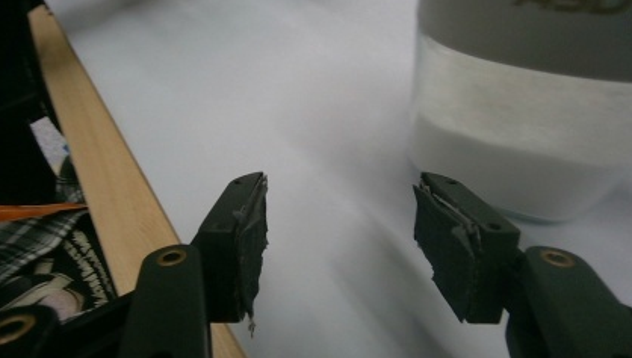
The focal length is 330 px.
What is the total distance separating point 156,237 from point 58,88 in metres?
0.179

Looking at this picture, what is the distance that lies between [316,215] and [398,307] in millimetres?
50

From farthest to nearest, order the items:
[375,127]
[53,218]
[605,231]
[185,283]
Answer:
[53,218] > [375,127] > [605,231] > [185,283]

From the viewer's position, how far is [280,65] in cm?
20.7

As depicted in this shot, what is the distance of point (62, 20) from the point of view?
0.301 metres

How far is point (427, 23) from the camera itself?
0.291ft

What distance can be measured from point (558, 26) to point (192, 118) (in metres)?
0.177

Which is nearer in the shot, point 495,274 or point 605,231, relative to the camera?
point 495,274

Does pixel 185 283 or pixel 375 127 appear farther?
pixel 375 127

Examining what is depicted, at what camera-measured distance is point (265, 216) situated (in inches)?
3.76

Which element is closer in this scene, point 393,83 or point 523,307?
point 523,307

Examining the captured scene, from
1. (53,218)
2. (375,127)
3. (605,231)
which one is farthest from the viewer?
(53,218)

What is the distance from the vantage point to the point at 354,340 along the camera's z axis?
0.384ft

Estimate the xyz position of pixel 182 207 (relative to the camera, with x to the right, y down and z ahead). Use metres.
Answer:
(-0.066, 0.014, 0.161)

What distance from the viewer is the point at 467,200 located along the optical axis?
82mm

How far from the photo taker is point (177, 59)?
0.231m

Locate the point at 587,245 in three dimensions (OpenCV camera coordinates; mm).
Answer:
(98, 24, 118)

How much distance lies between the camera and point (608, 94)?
7.5 centimetres

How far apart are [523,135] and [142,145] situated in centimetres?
18.7

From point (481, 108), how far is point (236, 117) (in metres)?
0.133

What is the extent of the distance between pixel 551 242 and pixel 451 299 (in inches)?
2.66

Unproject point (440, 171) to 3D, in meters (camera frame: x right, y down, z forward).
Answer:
(0.045, -0.003, 0.119)

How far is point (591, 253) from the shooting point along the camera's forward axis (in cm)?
11.7
